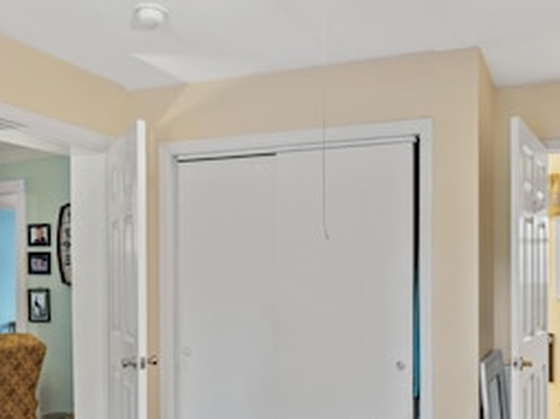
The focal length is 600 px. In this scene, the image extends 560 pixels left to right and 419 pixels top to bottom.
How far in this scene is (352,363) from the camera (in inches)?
118

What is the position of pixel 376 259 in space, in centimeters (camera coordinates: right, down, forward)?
(50, 26, 300)

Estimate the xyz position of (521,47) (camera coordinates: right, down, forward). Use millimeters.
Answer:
(1142, -751, 2805)

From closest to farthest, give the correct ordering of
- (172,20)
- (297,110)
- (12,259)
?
(172,20) < (297,110) < (12,259)

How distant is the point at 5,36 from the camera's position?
2960mm

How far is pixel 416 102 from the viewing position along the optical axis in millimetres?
2959

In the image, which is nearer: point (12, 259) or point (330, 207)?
point (330, 207)

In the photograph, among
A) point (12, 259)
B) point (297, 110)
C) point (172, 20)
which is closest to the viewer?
point (172, 20)

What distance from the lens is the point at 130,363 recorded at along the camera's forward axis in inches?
110

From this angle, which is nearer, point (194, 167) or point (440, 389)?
point (440, 389)

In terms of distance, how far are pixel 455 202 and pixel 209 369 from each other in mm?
1669

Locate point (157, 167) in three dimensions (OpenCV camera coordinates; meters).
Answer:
(-0.68, -0.22, 3.60)

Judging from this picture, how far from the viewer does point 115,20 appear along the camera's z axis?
108 inches

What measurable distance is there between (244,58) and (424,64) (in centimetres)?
89

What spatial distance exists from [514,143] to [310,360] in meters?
1.48

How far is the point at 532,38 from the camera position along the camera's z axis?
270 cm

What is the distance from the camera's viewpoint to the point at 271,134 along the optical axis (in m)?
3.30

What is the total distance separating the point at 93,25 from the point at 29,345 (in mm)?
2338

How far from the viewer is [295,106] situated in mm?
3263

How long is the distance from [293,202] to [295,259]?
0.99 ft

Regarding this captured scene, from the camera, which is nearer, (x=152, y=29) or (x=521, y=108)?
(x=152, y=29)

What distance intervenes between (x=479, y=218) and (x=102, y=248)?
2.08 m

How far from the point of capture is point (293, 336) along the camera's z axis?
316 centimetres
